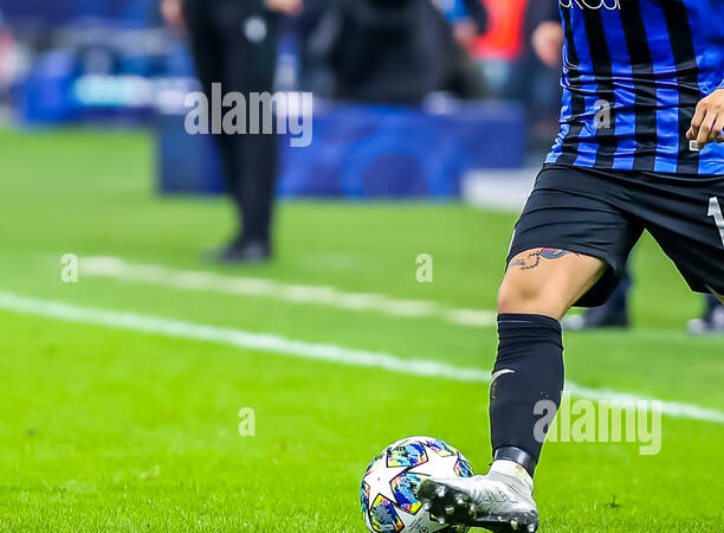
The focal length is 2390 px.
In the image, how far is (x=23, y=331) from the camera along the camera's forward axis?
362 inches

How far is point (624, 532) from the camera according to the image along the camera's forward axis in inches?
229

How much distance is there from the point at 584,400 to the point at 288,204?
6.89 metres

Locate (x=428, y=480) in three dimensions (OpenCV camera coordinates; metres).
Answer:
(0.15, 0.48, 5.44)

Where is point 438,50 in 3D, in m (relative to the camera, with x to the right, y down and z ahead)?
(0.49, -1.37, 15.25)

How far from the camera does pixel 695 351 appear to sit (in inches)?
351

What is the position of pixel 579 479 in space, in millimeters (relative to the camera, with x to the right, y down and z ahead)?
(584, 571, 6516)

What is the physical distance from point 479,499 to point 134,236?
7516mm

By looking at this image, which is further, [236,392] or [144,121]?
[144,121]

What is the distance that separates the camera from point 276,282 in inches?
424

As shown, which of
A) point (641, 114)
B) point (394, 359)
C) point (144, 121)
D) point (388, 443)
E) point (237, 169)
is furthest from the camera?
point (144, 121)

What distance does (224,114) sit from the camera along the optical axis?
11150 millimetres

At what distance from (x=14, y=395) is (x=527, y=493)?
2.78 metres

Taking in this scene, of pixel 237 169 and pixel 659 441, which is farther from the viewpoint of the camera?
pixel 237 169

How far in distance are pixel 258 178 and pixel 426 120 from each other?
3597mm

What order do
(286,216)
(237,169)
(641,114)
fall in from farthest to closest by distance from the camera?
(286,216) > (237,169) > (641,114)

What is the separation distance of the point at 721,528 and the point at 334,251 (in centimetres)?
625

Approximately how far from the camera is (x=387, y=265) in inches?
452

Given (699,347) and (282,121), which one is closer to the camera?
(699,347)

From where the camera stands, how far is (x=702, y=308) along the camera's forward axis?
10.0 meters

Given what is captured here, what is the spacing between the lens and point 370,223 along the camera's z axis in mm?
13448

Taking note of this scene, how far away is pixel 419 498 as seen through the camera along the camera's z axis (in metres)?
5.47

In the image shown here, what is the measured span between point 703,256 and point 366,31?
9.35 m
